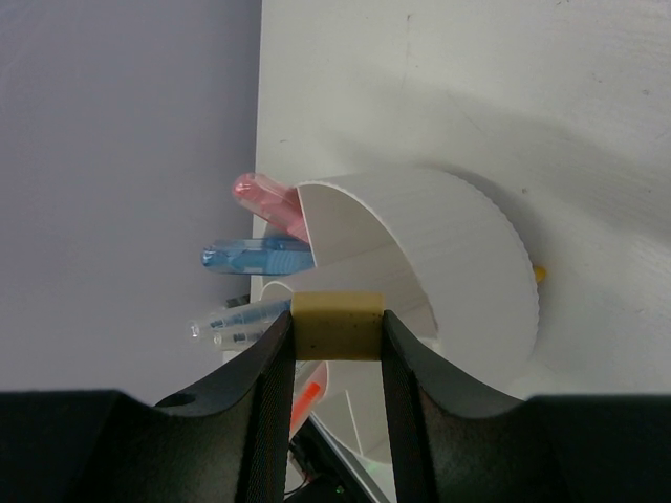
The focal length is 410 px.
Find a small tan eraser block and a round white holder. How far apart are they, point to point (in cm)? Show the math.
Small tan eraser block: pixel (336, 328), depth ~ 13.6 cm
Round white holder: pixel (473, 272), depth ~ 16.7 cm
Gap across the image ~ 5.8 cm
Depth gap = 16.7 - 13.6 = 3.1 cm
Straight-line distance = sqrt(gap across the image**2 + depth gap**2) = sqrt(5.8**2 + 3.1**2) = 6.6 cm
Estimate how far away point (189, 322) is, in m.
0.575
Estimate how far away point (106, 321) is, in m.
0.492
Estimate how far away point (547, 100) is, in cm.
19.1
